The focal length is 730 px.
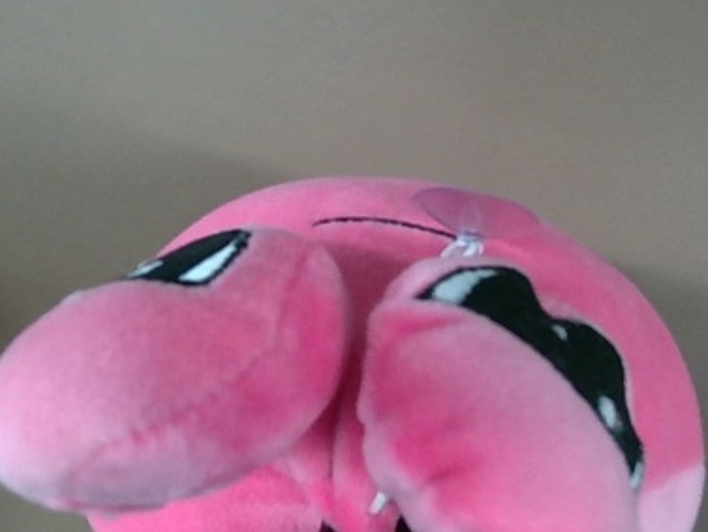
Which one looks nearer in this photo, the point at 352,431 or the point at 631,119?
the point at 352,431

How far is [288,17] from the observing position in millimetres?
367

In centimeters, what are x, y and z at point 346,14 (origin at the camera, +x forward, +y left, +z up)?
(36.2, 0.3, 12.4)

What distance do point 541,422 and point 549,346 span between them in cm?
1.6

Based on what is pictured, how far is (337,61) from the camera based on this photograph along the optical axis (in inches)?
14.47

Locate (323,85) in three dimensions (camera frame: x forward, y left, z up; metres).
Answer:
(0.371, 0.014, 0.090)

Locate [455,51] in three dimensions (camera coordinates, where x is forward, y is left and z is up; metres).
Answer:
(0.358, -0.050, 0.106)

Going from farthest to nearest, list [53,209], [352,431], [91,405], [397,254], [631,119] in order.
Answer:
[53,209] → [631,119] → [397,254] → [352,431] → [91,405]

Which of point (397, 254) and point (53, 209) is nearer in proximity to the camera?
point (397, 254)

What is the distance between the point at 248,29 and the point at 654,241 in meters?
0.232

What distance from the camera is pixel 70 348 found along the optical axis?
0.358 ft

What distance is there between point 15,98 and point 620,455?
378mm

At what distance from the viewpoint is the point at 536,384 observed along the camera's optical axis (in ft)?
0.360

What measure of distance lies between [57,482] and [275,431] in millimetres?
31

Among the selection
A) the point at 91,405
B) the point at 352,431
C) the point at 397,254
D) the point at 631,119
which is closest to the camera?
the point at 91,405

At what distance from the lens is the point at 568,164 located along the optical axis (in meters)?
0.361

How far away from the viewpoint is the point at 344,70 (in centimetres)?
36.8

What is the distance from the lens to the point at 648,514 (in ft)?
0.579

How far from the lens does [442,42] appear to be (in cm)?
35.8

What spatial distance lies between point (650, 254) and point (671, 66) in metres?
0.094

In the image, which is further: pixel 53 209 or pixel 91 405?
pixel 53 209

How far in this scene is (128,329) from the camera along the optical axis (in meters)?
0.112

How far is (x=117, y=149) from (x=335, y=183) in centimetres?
24.5
